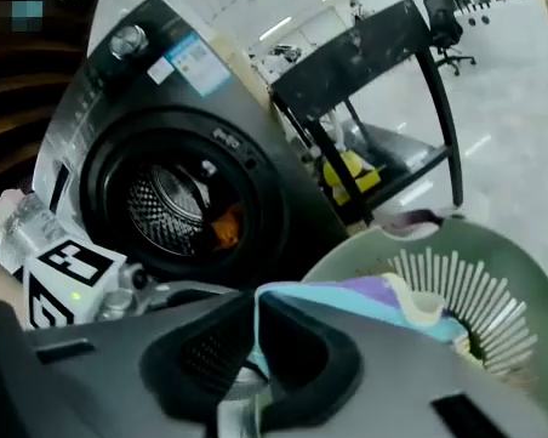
Which lies at a shorter distance from the camera: the point at (398, 234) or the spot at (381, 73)? -> the point at (398, 234)
Next: the dark front-loading washing machine at (167, 206) or the orange garment at (226, 228), which is closer to the camera? -> the orange garment
Range to the point at (349, 324)? Use cm. -> 7 cm
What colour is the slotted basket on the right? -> The basket is pale green.
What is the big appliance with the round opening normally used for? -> Washing clothes
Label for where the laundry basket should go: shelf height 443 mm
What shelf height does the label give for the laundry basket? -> 443 mm
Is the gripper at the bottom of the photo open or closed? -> The gripper is closed or nearly closed, with fabric at its tips.
